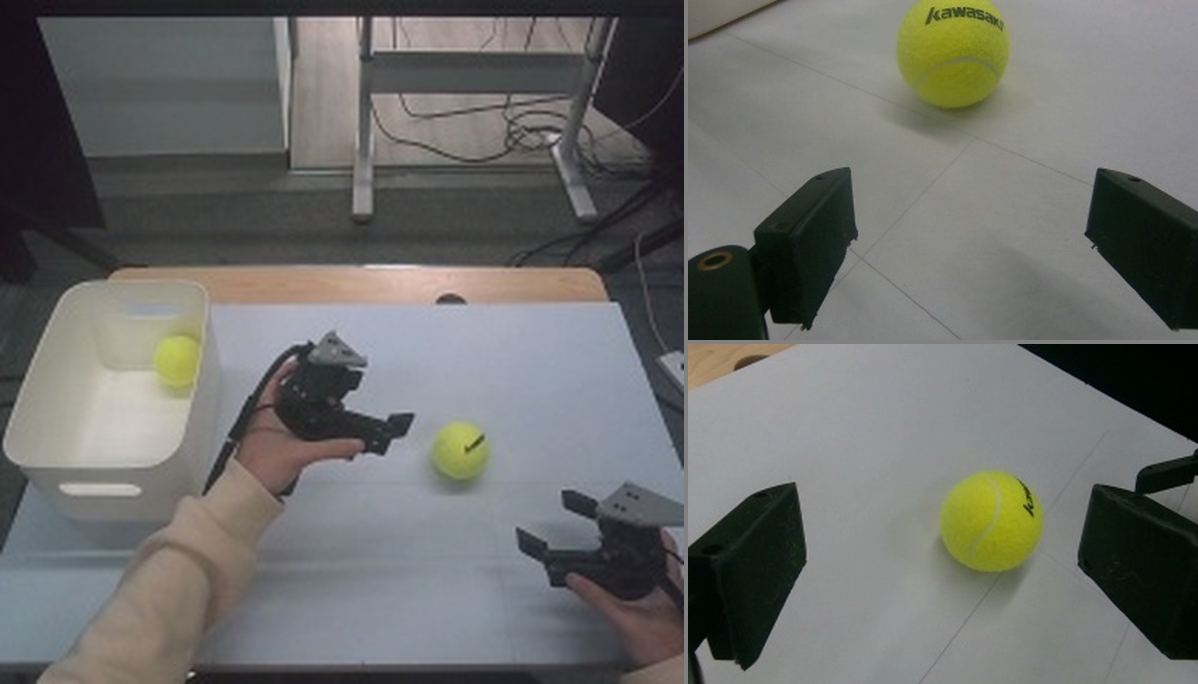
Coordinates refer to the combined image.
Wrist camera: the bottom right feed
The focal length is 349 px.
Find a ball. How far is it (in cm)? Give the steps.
Location: (991, 522)
Edges: (940, 521), (1041, 521)
Size in pixels = 1041 - 940 = 101 px
Physical size ≈ 6.2 cm
Distance = focal length · physical size / size in pixels = 349 · 6.2 / 101 = 21.4 cm
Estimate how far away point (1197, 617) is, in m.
0.069
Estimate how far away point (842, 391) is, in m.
0.330
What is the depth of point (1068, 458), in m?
0.333
